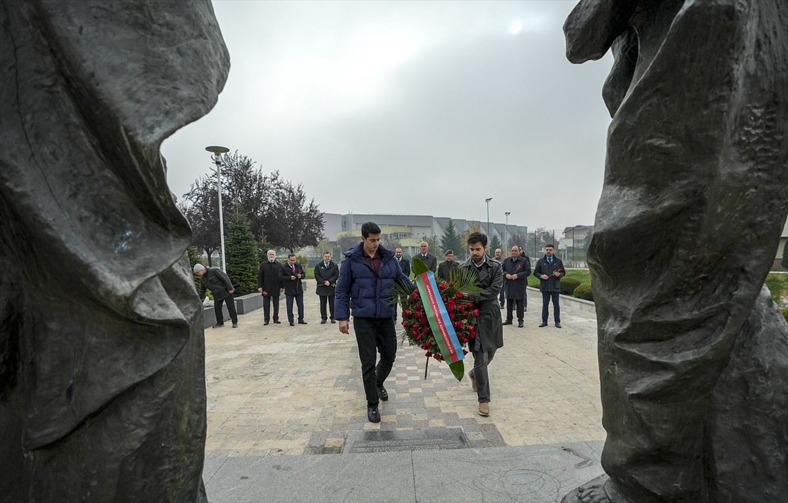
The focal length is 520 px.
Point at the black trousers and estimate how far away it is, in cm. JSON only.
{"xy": [371, 345], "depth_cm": 481.2}
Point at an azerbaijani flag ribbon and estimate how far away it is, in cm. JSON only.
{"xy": [438, 318], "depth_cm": 463.1}
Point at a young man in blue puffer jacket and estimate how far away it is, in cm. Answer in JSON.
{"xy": [370, 310], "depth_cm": 478.1}
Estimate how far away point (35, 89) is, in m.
1.794
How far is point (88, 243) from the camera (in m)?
1.762
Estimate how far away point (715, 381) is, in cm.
209.1
